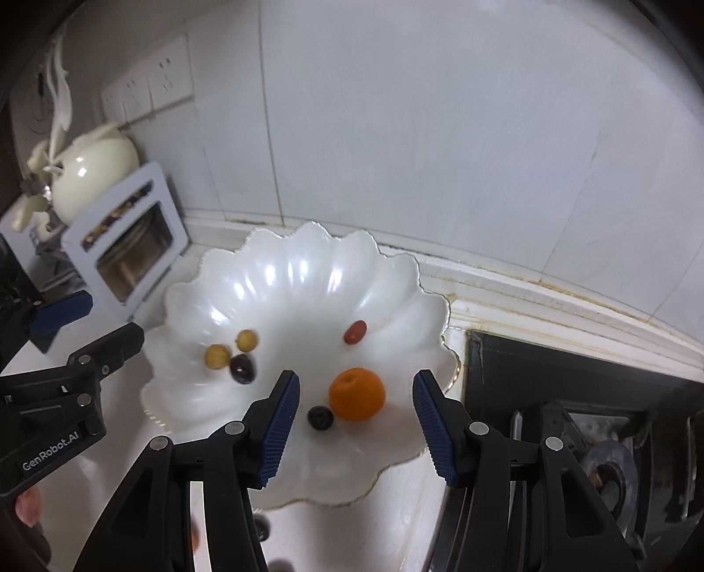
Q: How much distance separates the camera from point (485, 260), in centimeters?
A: Depth: 29.4 centimeters.
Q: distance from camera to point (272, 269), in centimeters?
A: Point (272, 269) sits about 30.2 centimeters away.
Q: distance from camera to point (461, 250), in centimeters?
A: 29.5 centimeters.
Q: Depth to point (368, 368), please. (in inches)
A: The depth is 10.2 inches.
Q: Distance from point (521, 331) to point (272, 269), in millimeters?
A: Straight line: 312 millimeters.
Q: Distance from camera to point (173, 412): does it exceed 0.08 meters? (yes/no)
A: Yes
